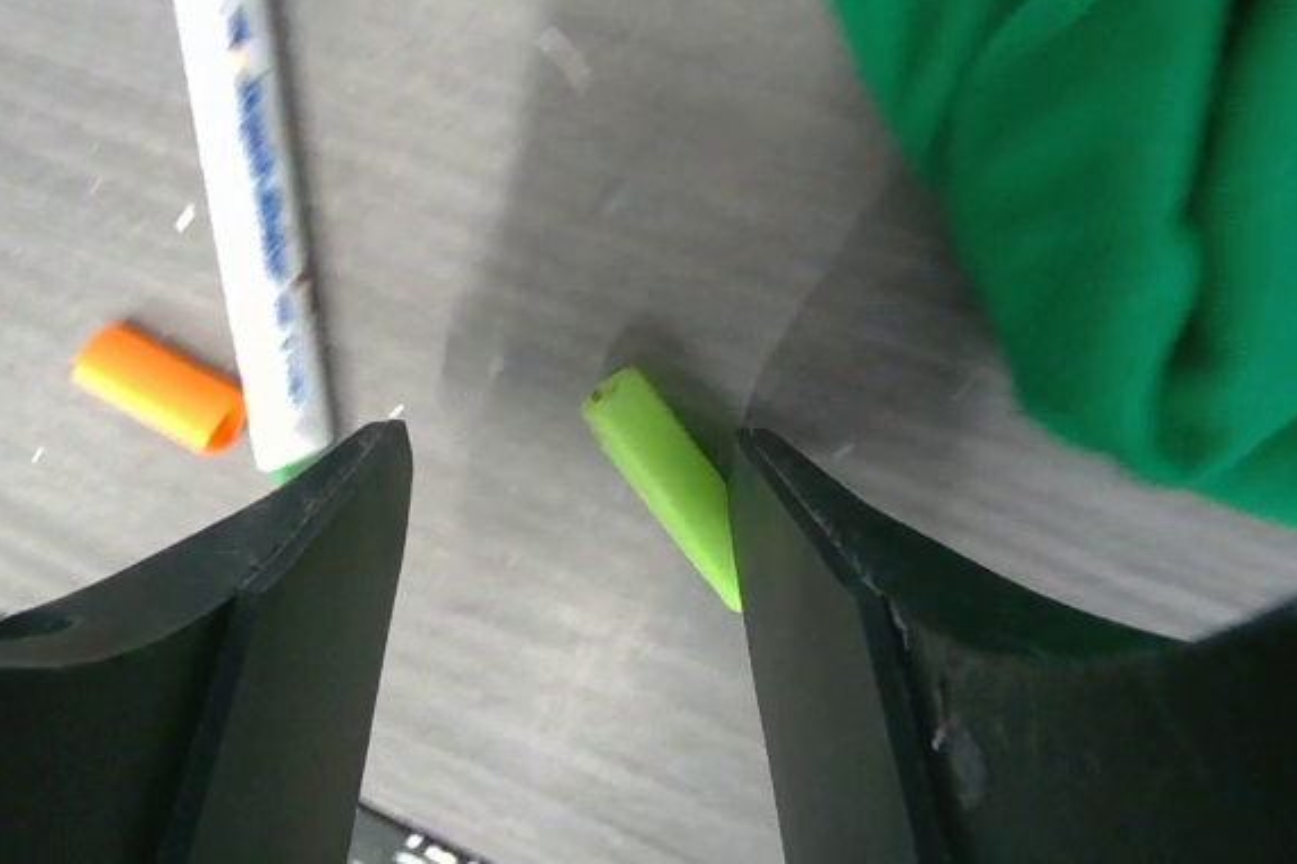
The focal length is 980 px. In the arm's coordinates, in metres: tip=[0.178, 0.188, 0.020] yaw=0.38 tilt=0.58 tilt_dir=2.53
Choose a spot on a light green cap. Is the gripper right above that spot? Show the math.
Light green cap: at (665, 468)
Spot straight below the gripper: (587, 417)
Offset right in the picture: about 0.015 m
Offset up in the picture: about -0.003 m
Picture right, in the arm's axes = (cos(yaw), sin(yaw)) = (cos(0.38), sin(0.38)) = (0.929, 0.371)
Picture up, in the arm's axes = (-sin(yaw), cos(yaw)) = (-0.371, 0.929)
Move = offset right * picture right + offset up * picture up = 0.015 * (0.929, 0.371) + (-0.003) * (-0.371, 0.929) = (0.015, 0.003) m
Goal = tip + move = (0.178, 0.188) + (0.015, 0.003) = (0.193, 0.191) m
Distance to move = sqrt(0.015^2 + 0.003^2) = 0.015 m
Lined up (within 0.02 m)? 0.015 < 0.02, so yes
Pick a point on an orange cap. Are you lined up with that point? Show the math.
Orange cap: at (159, 388)
Spot straight below the gripper: (587, 417)
Offset right in the picture: about -0.079 m
Offset up in the picture: about -0.004 m
Picture right, in the arm's axes = (cos(yaw), sin(yaw)) = (cos(0.38), sin(0.38)) = (0.929, 0.371)
Picture up, in the arm's axes = (-sin(yaw), cos(yaw)) = (-0.371, 0.929)
Move = offset right * picture right + offset up * picture up = -0.079 * (0.929, 0.371) + (-0.004) * (-0.371, 0.929) = (-0.072, -0.033) m
Goal = tip + move = (0.178, 0.188) + (-0.072, -0.033) = (0.106, 0.155) m
Distance to move = sqrt((-0.072)^2 + (-0.033)^2) = 0.079 m
Lined up (within 0.02 m)? 0.079 >= 0.02, so no
